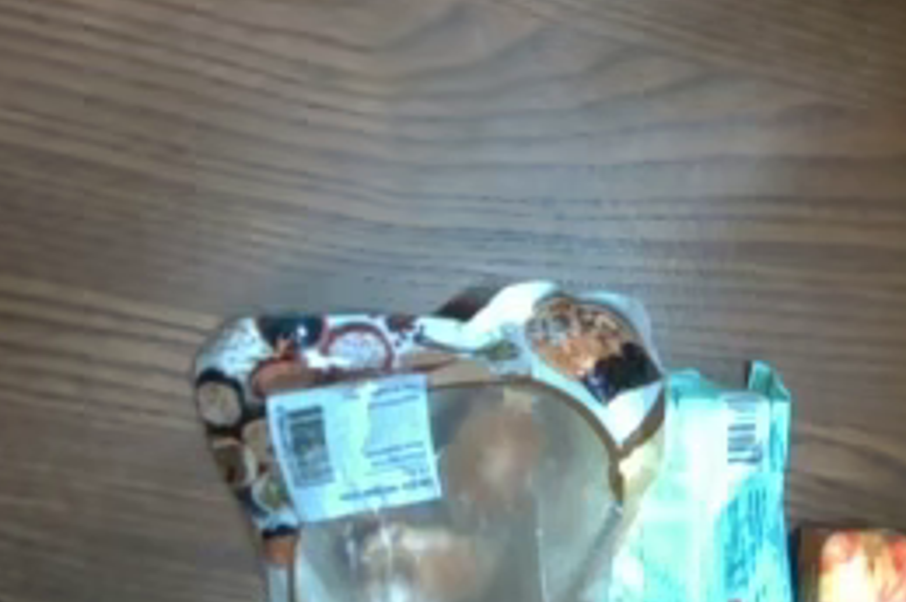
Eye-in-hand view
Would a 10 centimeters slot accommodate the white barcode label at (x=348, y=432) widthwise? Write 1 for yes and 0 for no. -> 1
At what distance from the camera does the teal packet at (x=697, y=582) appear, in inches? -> 14.7 inches
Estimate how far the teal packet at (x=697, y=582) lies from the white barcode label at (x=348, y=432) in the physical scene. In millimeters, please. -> 126 millimeters
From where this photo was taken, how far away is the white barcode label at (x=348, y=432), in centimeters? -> 34.1 centimeters
